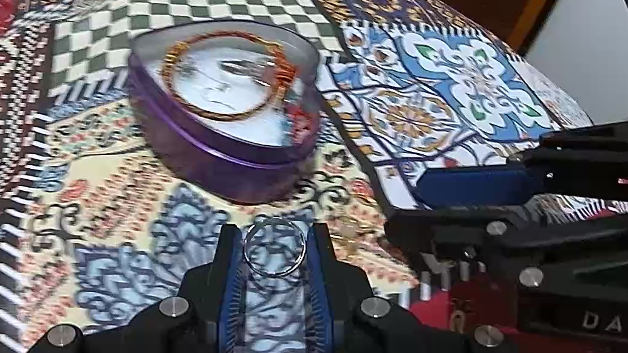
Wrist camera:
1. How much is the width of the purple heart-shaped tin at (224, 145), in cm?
8.7
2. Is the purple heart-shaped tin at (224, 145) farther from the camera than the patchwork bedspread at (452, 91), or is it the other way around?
patchwork bedspread
